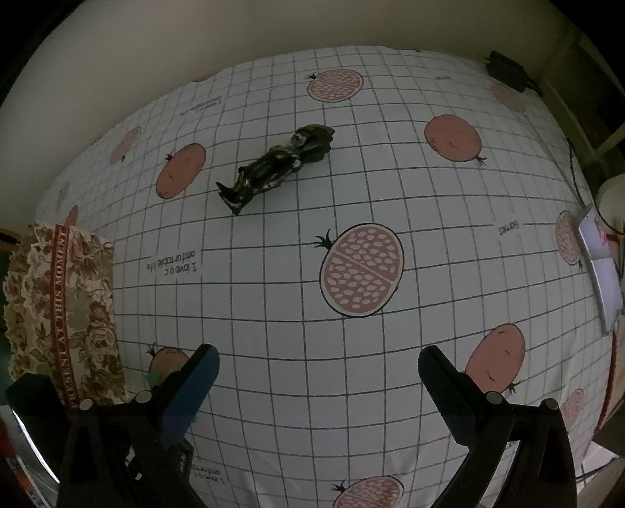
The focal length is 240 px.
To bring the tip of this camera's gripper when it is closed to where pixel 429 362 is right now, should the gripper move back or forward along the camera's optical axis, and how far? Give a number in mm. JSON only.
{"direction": "back", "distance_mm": 42}

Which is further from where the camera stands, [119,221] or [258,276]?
[119,221]

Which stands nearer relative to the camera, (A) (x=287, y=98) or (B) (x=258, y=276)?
(B) (x=258, y=276)

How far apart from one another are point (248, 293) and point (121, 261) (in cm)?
17.3

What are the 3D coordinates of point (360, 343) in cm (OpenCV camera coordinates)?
(3.1, 5.1, 16.7)

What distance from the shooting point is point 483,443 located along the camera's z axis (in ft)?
0.15

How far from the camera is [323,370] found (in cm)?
16.6

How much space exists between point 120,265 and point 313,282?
22.5 cm

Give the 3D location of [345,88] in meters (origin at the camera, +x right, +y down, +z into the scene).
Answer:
(0.031, -0.204, 0.205)

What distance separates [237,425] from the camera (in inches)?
6.51

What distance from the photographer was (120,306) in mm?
196

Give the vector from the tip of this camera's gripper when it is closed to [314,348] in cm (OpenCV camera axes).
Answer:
(-0.3, 1.9, 4.0)

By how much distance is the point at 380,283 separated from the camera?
17.2cm

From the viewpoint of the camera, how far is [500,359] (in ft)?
0.49

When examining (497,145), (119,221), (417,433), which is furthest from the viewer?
(119,221)

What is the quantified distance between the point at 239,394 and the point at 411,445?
14.9 centimetres

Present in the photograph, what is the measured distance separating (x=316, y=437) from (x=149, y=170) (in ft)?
1.10

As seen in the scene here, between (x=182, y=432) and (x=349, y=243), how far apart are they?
0.16 m

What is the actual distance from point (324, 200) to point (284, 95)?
5.87 inches

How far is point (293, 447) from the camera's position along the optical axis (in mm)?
158

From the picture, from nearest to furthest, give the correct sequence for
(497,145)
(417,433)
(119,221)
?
(417,433)
(497,145)
(119,221)

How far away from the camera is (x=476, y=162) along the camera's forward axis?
0.18 m

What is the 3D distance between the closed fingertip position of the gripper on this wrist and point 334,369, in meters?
0.05

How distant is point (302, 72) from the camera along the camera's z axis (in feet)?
0.71

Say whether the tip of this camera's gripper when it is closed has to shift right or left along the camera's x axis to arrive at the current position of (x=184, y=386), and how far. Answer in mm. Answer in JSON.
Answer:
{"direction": "left", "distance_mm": 49}

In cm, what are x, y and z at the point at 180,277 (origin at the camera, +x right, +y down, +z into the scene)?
(-12.4, 0.4, 19.1)
